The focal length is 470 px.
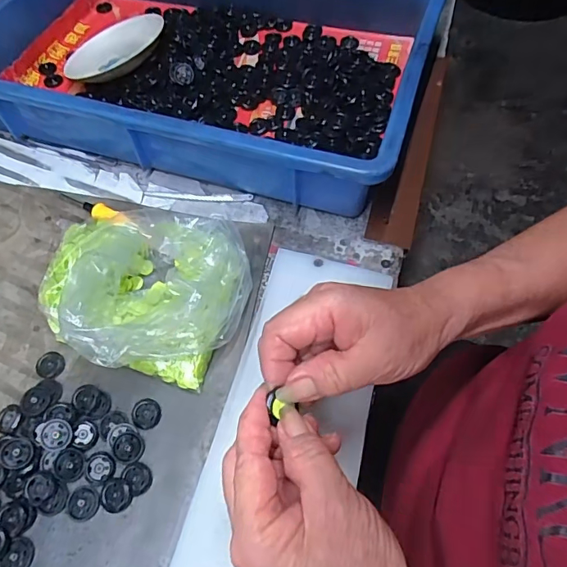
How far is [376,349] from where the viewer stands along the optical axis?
24.3cm

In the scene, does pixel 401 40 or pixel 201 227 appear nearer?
pixel 201 227

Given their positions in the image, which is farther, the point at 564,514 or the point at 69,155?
the point at 69,155

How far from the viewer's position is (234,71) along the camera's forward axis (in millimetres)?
479

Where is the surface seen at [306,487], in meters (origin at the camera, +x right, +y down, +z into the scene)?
(0.009, 0.090, 0.211)

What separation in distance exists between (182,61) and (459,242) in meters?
0.857

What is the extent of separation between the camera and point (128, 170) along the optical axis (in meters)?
0.431

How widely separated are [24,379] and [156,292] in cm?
11.4

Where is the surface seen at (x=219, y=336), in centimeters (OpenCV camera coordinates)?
(-4.5, 3.7, 32.5)

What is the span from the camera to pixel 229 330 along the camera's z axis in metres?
0.330

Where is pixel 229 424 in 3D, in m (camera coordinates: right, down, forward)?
(-0.037, 0.095, 0.316)

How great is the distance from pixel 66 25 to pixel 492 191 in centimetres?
103.3

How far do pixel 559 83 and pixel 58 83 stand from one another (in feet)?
4.476

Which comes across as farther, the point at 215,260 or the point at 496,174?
the point at 496,174

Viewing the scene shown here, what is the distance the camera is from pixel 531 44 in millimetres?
1470

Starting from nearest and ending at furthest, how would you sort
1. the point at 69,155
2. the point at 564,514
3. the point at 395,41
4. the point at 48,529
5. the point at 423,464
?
1. the point at 564,514
2. the point at 48,529
3. the point at 423,464
4. the point at 69,155
5. the point at 395,41

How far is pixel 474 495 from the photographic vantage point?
0.271 m

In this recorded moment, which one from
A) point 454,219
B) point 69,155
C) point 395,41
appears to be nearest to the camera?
point 69,155

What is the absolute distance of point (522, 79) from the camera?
1.367 meters

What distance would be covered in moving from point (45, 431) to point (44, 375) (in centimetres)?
4.8

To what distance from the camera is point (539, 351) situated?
0.259 m

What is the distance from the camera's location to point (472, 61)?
1.423m

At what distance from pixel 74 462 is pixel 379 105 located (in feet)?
1.301
